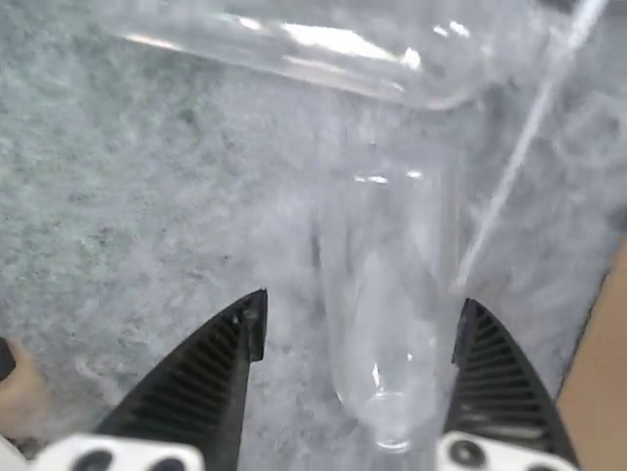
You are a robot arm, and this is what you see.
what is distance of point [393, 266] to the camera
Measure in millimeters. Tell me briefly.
Relative to the camera, point [393, 266] sits at a depth of 162 millimeters.
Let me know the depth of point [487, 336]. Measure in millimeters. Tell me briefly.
Along the camera's viewing axis, point [487, 336] is 114 millimeters out.
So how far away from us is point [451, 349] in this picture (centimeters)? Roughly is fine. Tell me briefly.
The z-distance from the camera to point [451, 349] is 18 centimeters.
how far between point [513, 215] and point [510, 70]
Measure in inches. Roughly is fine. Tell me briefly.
The vector from point [513, 215] to point [510, 70] has a length of 2 inches.
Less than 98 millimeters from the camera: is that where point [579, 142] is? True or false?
false
